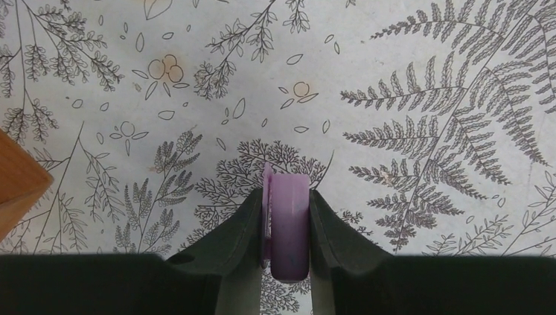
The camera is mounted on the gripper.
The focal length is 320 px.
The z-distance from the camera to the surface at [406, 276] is 0.034 m.
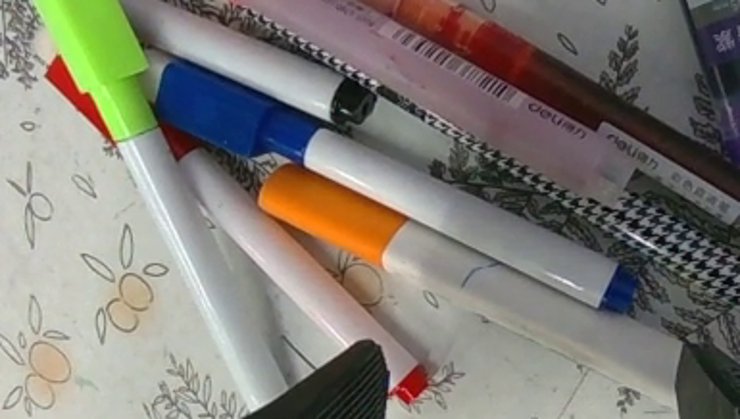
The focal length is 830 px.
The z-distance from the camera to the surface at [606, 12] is 0.152 m.
